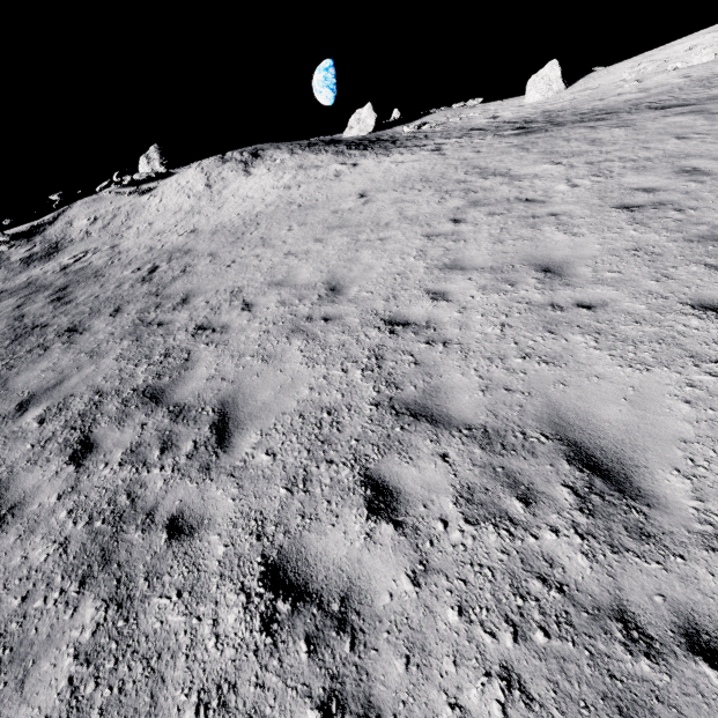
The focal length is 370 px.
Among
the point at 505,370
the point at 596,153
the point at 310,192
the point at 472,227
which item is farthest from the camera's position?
the point at 310,192

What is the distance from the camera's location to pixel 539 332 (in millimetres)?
5042

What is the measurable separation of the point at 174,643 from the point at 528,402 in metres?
3.86

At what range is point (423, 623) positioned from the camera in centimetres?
255

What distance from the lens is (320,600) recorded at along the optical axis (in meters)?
2.81

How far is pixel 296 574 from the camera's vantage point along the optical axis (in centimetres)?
302

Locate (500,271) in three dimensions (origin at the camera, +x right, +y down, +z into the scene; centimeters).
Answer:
(260, -162, 681)

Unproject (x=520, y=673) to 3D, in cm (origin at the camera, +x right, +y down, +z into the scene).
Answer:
(98, 190, 224)

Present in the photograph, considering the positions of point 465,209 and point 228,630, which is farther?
point 465,209

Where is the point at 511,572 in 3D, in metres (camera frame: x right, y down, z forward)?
(1.12, 1.56, 2.71)

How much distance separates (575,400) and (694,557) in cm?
166

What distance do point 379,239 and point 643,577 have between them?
29.1 ft

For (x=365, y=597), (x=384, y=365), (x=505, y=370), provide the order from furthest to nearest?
(x=384, y=365) → (x=505, y=370) → (x=365, y=597)

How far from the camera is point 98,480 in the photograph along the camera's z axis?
4394 mm

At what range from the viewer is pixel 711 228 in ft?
20.3

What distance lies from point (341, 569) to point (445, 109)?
44.0 metres

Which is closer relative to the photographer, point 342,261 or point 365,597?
point 365,597

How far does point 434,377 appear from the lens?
4757 mm

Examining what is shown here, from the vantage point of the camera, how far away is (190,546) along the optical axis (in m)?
3.43

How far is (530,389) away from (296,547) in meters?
2.98

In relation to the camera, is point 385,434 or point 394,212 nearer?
point 385,434

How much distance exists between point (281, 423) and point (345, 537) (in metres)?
1.80

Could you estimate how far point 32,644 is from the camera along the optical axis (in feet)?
9.65
